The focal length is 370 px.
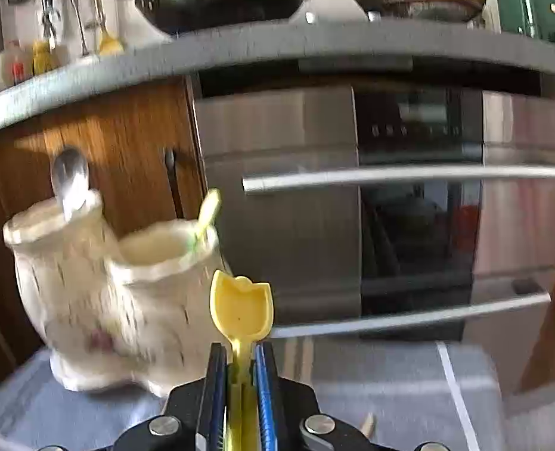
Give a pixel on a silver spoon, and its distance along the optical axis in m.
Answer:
[71, 183], 0.262 m

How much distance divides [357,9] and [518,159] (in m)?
0.666

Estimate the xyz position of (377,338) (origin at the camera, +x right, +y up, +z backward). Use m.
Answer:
(0.158, -0.169, -0.533)

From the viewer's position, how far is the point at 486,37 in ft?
1.238

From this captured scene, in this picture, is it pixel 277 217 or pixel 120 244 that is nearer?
pixel 120 244

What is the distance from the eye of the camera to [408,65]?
0.521m

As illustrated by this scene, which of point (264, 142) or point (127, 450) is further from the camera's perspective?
point (264, 142)

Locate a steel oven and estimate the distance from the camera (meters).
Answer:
[362, 210], 0.490 meters

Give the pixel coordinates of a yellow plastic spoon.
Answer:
(241, 317)

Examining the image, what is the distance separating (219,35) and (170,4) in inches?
10.47

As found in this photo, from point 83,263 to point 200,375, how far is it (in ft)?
0.372

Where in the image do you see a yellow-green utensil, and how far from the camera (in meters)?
(208, 213), 0.259 meters

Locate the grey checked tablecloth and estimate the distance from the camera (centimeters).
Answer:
(426, 407), 22.5 centimeters

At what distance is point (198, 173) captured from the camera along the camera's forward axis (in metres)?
0.465

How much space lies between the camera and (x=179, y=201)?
0.456 meters

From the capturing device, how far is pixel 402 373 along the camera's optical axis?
26.0cm

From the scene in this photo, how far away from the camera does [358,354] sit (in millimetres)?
288

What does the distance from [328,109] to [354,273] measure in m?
0.232

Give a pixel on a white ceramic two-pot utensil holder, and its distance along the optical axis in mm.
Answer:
(99,311), 225 mm

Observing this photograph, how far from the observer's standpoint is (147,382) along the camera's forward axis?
244 mm

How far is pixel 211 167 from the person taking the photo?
0.462 meters

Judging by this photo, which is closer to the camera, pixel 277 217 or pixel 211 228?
pixel 211 228

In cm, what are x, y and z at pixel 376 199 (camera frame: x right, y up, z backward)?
(13.4, 3.7, -48.4)
